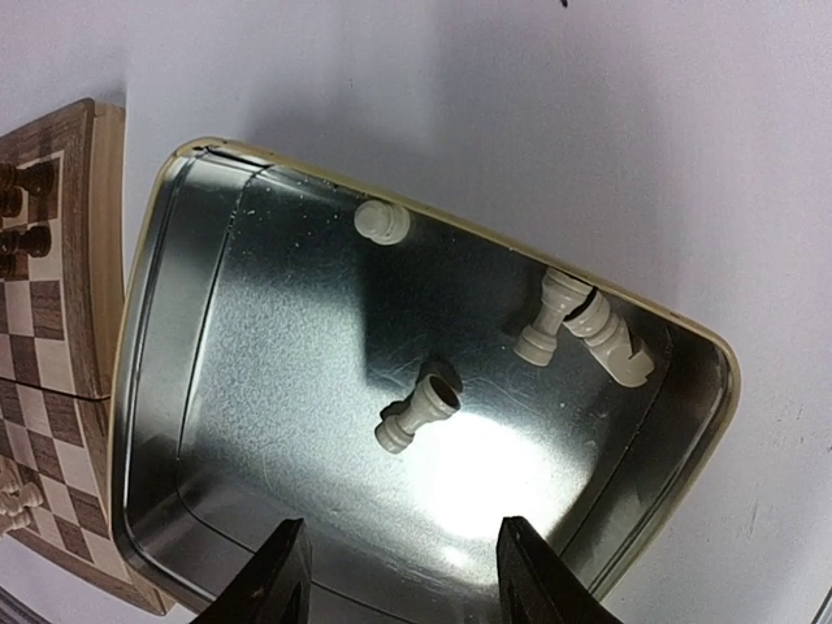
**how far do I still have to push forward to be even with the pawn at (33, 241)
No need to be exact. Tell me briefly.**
103 millimeters from the fingertips.

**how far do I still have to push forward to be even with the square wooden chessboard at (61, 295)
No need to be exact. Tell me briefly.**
98 millimeters from the fingertips.

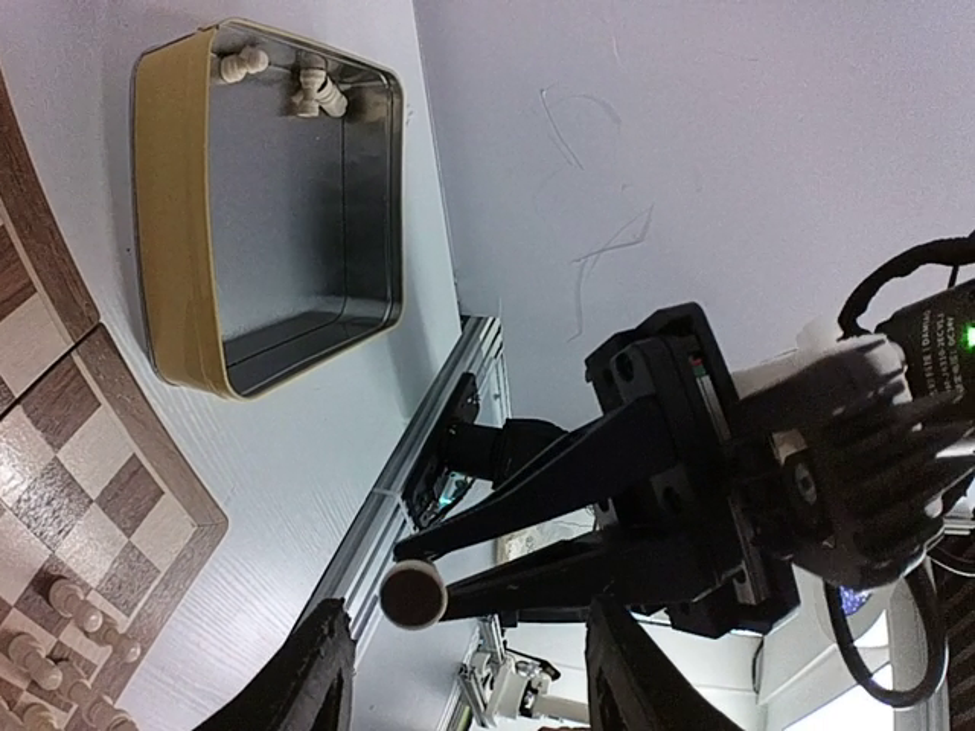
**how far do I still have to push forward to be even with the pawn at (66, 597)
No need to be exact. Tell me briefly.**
34 millimeters from the fingertips.

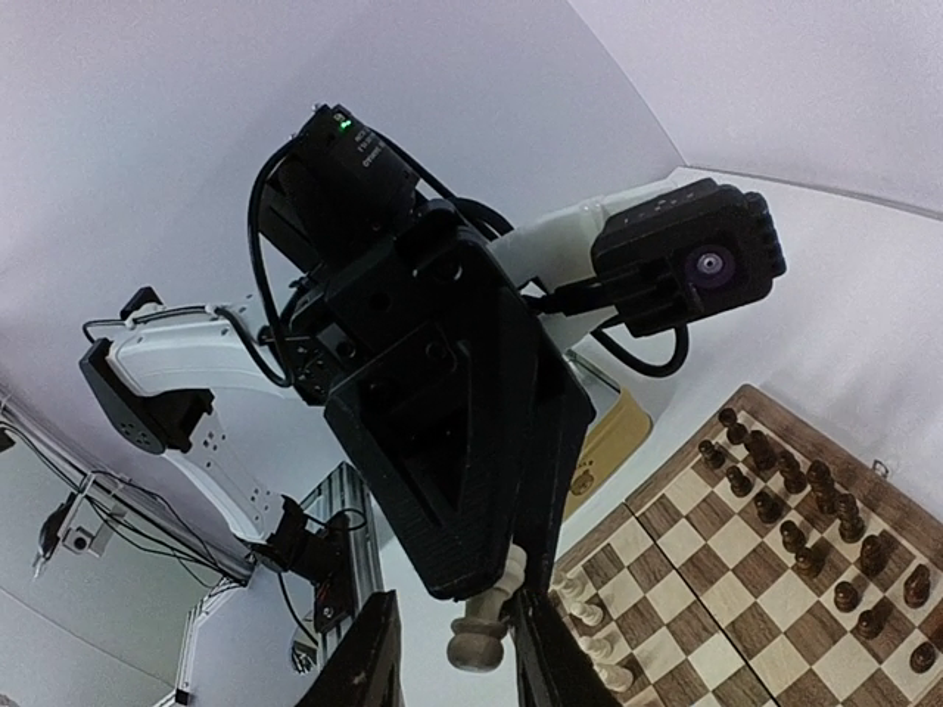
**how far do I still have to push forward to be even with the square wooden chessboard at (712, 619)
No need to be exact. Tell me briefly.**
105 millimeters from the fingertips.

